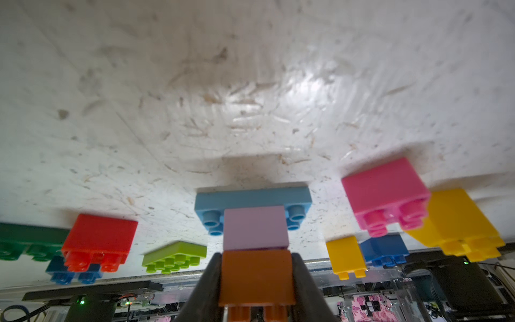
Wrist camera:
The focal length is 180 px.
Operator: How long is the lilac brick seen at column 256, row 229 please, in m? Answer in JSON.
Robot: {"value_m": 0.030}
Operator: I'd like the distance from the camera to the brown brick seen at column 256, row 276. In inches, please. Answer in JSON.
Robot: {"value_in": 2.9}
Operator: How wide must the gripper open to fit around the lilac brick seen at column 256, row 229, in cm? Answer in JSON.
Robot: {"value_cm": 1.9}
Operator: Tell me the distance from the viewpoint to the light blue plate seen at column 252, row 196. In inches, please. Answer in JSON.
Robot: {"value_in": 3.8}
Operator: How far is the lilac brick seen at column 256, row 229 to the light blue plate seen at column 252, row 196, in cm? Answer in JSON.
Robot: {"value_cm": 1.6}
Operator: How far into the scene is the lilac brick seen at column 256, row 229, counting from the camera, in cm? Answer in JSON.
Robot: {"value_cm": 8.6}
